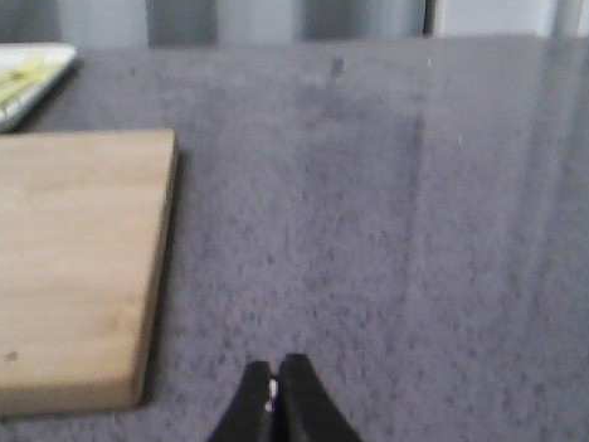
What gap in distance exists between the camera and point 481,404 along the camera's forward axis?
0.208 meters

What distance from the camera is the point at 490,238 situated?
308 mm

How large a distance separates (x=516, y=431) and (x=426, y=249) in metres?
0.113

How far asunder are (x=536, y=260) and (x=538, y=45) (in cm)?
47.5

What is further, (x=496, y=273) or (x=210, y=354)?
(x=496, y=273)

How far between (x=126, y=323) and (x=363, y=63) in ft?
1.534

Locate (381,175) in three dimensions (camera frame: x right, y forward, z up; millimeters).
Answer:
(53, 378, 27)

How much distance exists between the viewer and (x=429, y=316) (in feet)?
0.824

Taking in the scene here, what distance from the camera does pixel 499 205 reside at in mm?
340

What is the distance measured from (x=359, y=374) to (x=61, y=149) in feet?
0.800

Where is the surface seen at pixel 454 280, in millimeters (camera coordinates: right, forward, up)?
(70, 275, -26)

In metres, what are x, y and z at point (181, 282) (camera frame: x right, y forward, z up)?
(-0.049, 0.270, -0.027)

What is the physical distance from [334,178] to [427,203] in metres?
0.060

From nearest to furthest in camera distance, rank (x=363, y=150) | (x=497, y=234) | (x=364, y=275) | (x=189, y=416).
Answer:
(x=189, y=416) → (x=364, y=275) → (x=497, y=234) → (x=363, y=150)

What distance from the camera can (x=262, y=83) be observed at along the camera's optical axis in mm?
561

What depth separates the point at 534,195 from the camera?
351mm

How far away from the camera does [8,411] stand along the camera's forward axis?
19.7cm

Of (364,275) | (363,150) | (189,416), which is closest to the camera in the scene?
(189,416)

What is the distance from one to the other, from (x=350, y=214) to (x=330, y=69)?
12.21 inches

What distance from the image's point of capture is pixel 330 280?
0.274 meters

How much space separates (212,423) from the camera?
7.80 inches

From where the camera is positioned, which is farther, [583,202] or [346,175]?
[346,175]
